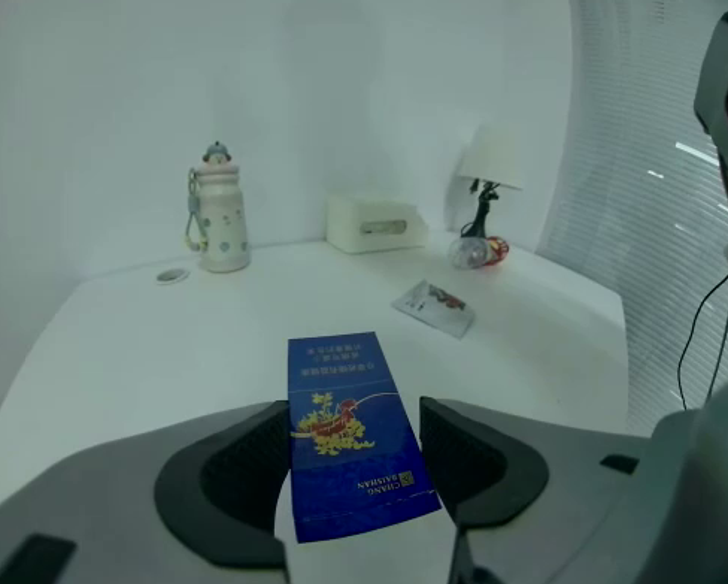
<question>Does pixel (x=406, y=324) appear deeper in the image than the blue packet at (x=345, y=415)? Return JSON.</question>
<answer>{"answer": true}</answer>
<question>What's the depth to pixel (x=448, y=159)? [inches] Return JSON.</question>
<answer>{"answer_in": 25.3}</answer>
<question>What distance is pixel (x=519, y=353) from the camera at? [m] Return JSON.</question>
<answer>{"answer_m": 0.257}</answer>
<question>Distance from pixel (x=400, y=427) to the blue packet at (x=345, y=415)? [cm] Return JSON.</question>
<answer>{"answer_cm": 2.5}</answer>
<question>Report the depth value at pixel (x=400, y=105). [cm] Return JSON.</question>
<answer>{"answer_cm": 47.2}</answer>
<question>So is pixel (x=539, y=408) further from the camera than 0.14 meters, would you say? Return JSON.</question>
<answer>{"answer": true}</answer>
